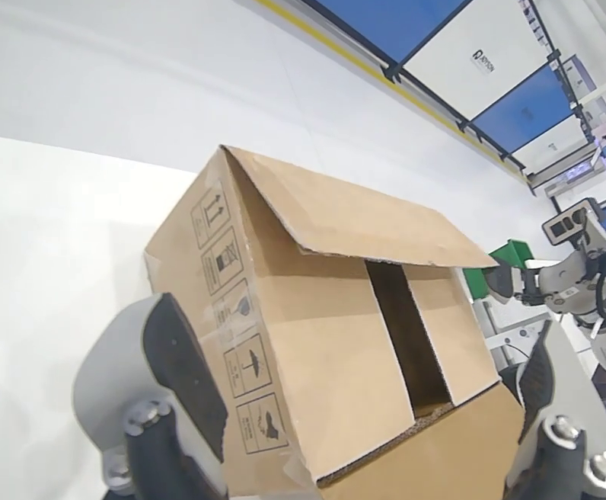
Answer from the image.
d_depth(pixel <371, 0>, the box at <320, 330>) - 2.3m.
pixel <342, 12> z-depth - 2.6m.
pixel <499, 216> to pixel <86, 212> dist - 3.8m.
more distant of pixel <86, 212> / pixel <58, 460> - Pixel <86, 212>.
